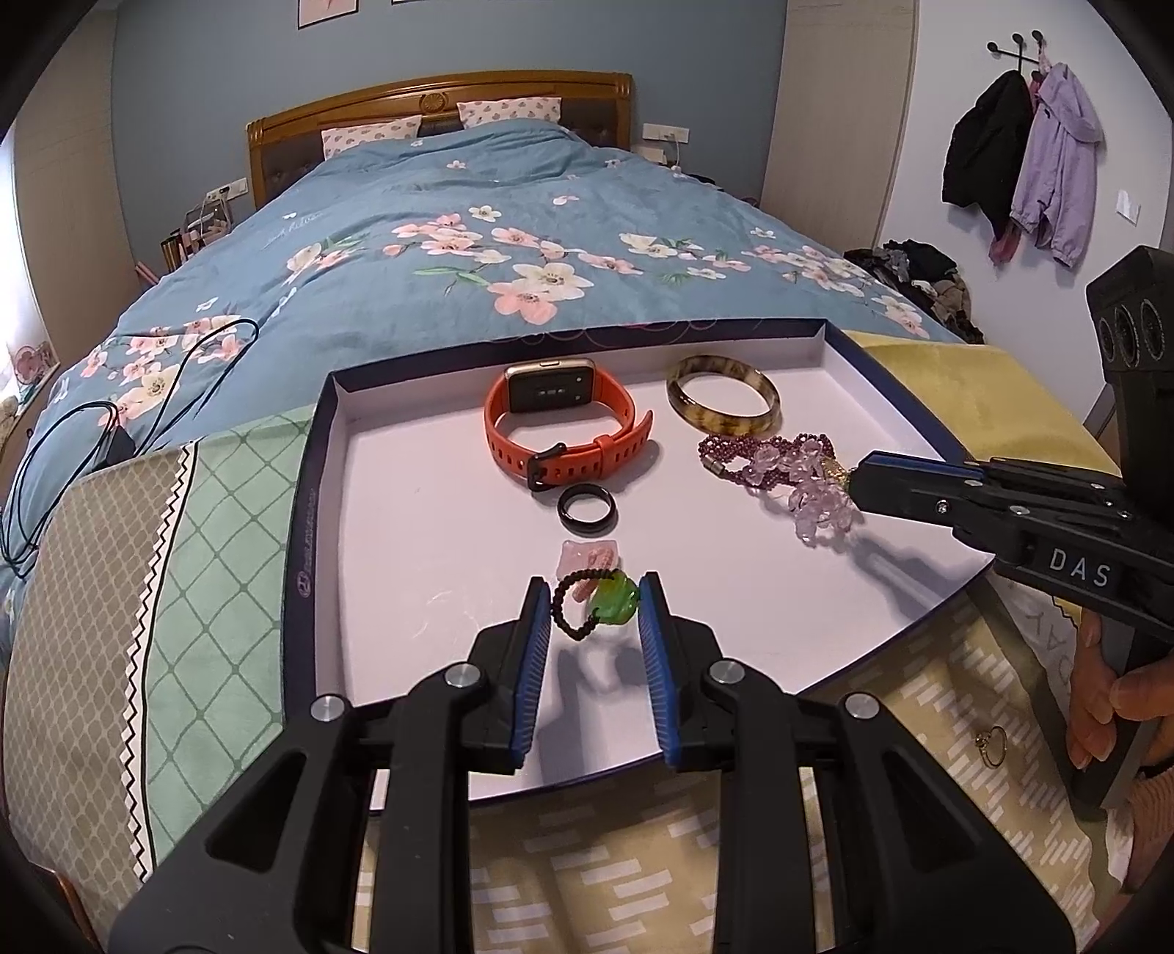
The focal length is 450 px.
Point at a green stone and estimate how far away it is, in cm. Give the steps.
Pixel: (602, 602)
Edges: (604, 623), (627, 575)
Size in pixels = sqrt((627 - 604)^2 + (623 - 575)^2) = 53 px
Actual size: about 1.5 cm
Depth = focal length * actual size / size in pixels = 450 * 1.5 / 53 = 12.7 cm
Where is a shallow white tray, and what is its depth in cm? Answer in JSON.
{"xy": [412, 558], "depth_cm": 15.7}
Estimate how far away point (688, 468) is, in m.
0.20
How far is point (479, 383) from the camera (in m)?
0.21
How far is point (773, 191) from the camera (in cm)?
204.7
